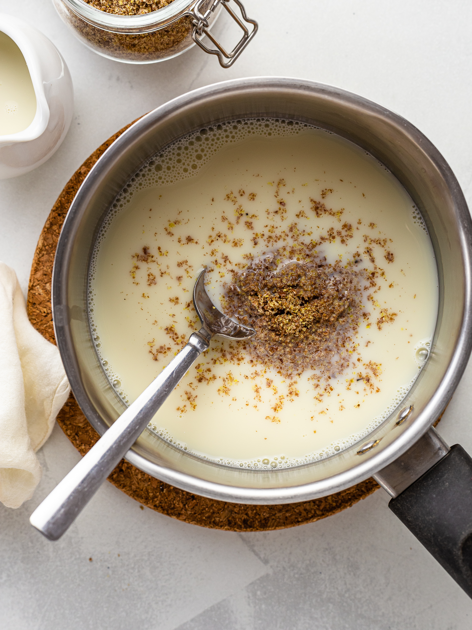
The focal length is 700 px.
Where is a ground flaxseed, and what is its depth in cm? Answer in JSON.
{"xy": [299, 312], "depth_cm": 33.9}
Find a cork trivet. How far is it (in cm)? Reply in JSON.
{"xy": [125, 469], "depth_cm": 34.7}
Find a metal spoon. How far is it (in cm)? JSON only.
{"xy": [131, 421], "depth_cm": 28.3}
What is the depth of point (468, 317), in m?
0.308
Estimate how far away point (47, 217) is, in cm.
35.5
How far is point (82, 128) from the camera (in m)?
0.353
